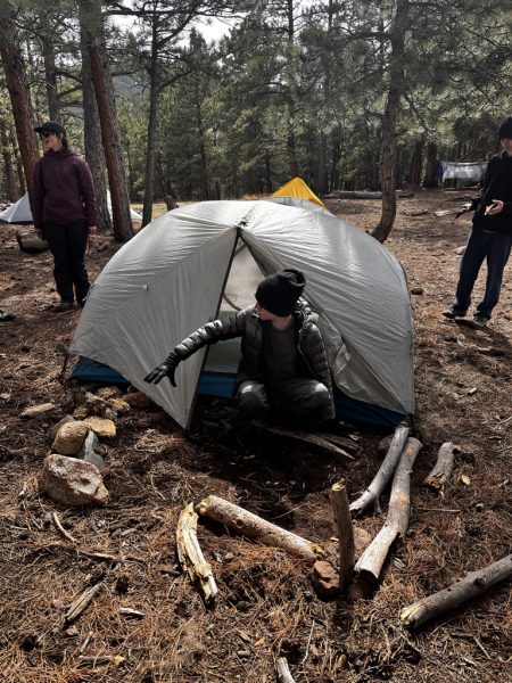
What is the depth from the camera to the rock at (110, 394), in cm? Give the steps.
Opposite edges: (96, 395), (121, 391)
Actual size across the line of sight ~ 22.0 cm
Size in the image = sqrt((121 - 96)**2 + (395 - 391)**2) = 25 px
Focal length ~ 480 px
Distance = focal length * actual size / size in the image = 480 * 22.0 / 25 = 422.4 cm
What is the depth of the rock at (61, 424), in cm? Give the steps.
Opposite edges: (72, 416), (50, 438)
Actual size across the line of sight ~ 23.3 cm
Size in the image = sqrt((72 - 50)**2 + (438 - 416)**2) = 31 px
Distance = focal length * actual size / size in the image = 480 * 23.3 / 31 = 360.8 cm
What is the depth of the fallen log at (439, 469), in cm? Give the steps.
Opposite edges: (453, 443), (432, 488)
Actual size across the line of sight ~ 33.9 cm
Size in the image = sqrt((453 - 432)**2 + (488 - 443)**2) = 50 px
Distance = focal length * actual size / size in the image = 480 * 33.9 / 50 = 325.4 cm
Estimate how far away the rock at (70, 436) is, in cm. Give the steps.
Opposite edges: (78, 420), (62, 455)
Actual size across the line of sight ~ 26.4 cm
Size in the image = sqrt((78 - 62)**2 + (455 - 420)**2) = 38 px
Distance = focal length * actual size / size in the image = 480 * 26.4 / 38 = 333.5 cm
